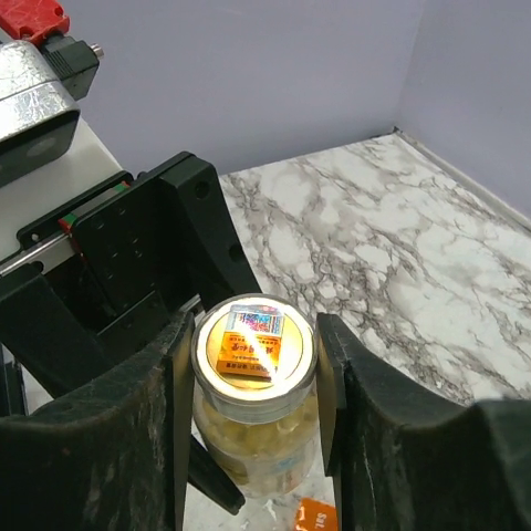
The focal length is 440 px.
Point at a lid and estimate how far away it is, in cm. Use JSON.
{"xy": [252, 342], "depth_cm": 13.4}
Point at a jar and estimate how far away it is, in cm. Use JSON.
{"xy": [256, 408], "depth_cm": 12.6}
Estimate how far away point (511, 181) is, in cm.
70.6
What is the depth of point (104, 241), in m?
0.168
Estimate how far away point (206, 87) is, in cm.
65.5
